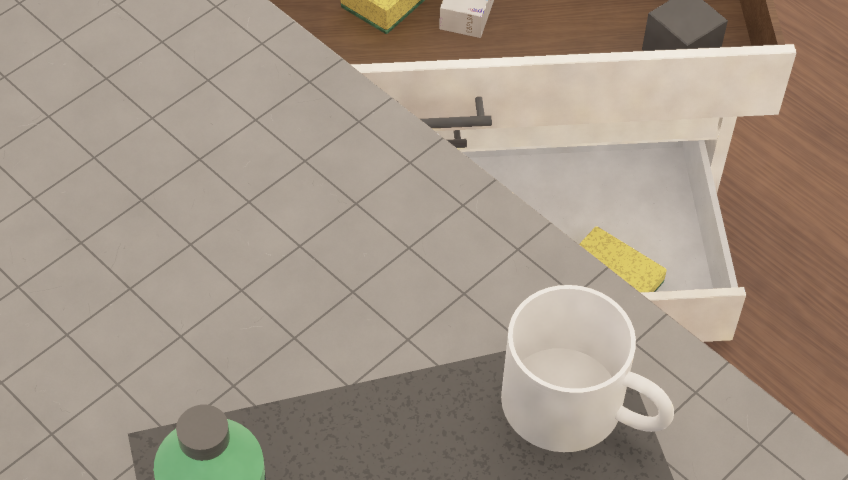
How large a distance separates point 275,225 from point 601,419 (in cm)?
29.2

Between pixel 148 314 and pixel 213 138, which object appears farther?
pixel 213 138

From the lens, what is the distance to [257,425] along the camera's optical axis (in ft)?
3.757

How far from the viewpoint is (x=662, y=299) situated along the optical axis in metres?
1.976

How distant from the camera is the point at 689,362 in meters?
1.183

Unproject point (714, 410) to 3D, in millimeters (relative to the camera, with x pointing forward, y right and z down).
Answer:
(1160, 200, 117)

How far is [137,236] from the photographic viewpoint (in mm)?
1237

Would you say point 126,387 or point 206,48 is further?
point 206,48

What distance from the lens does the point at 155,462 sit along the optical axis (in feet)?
3.312

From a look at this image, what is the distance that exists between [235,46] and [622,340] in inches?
16.68

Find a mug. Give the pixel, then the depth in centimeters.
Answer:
(574, 357), 117.7 centimeters

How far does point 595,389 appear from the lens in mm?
1077

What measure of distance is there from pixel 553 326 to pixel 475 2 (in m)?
0.757

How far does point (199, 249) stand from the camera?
1.232 m

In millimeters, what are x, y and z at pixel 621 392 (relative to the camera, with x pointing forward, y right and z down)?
(1109, 130, 100)

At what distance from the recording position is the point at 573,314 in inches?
45.12

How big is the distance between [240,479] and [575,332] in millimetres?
282
